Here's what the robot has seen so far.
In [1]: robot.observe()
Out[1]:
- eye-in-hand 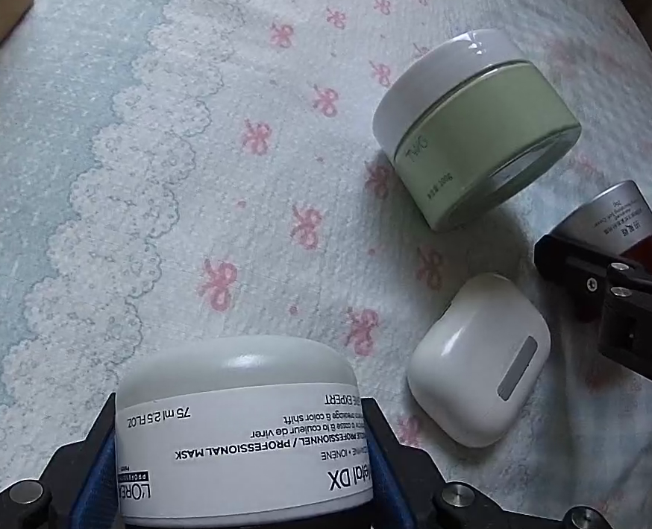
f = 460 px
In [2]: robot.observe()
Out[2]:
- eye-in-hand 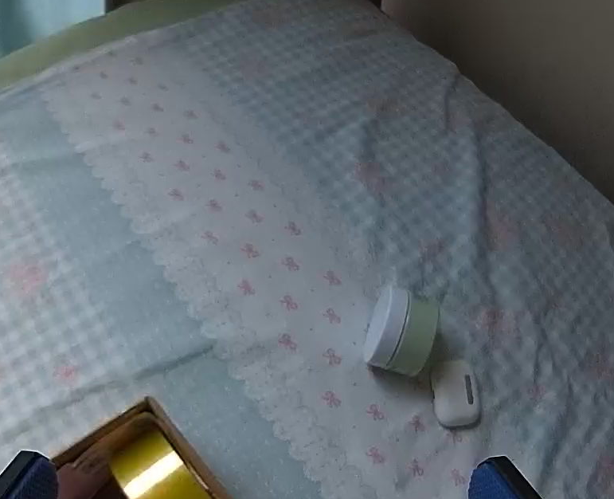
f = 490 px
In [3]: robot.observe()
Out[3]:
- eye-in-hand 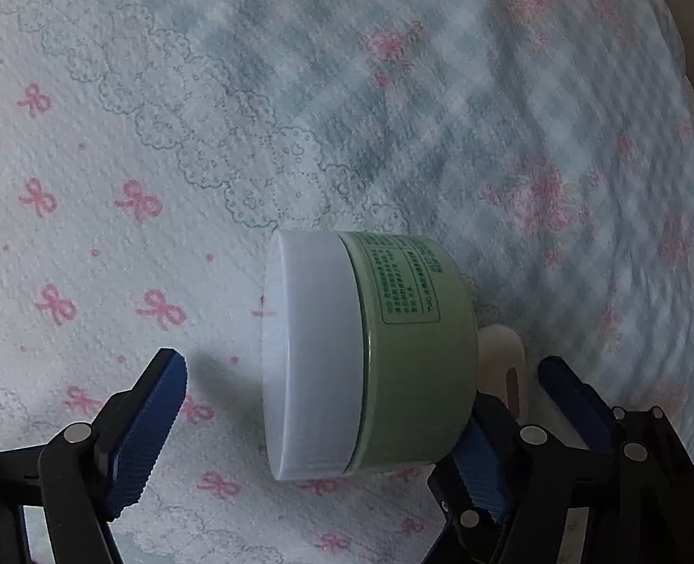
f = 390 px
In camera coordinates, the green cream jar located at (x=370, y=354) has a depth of eight centimetres.
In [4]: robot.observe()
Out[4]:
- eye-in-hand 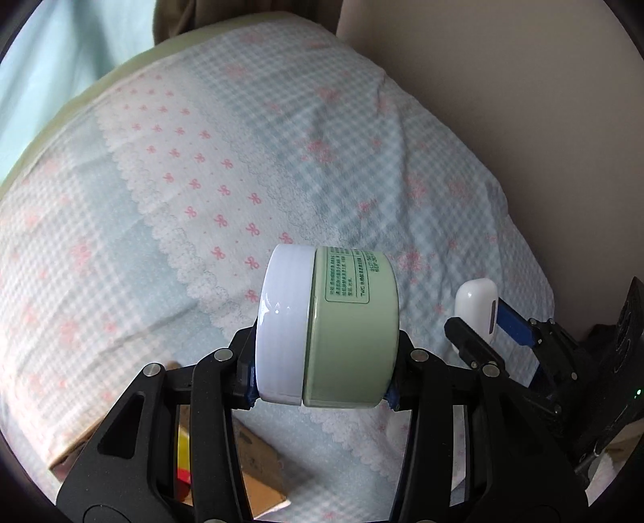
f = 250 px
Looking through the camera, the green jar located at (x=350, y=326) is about seven centimetres away.
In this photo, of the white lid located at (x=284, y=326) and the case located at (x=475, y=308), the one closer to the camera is the white lid.
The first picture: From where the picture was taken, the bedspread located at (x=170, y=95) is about sixteen centimetres away.
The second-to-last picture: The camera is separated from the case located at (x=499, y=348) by fourteen centimetres.
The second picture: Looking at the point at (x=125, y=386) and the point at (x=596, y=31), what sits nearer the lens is the point at (x=125, y=386).
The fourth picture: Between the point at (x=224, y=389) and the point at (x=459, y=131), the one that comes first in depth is the point at (x=224, y=389).
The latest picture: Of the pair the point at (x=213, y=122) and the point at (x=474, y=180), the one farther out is the point at (x=474, y=180).
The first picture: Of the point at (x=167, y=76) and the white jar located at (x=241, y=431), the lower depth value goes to the white jar located at (x=241, y=431).
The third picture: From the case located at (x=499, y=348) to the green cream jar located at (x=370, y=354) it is nine centimetres.
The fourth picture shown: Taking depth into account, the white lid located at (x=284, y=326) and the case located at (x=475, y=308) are fifteen centimetres apart.
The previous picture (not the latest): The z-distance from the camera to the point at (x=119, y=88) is eleven centimetres.
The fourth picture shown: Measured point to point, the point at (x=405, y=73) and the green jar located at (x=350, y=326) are sixty-nine centimetres apart.
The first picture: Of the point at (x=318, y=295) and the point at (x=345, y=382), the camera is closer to the point at (x=345, y=382).
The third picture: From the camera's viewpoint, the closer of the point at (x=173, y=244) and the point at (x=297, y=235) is the point at (x=297, y=235).
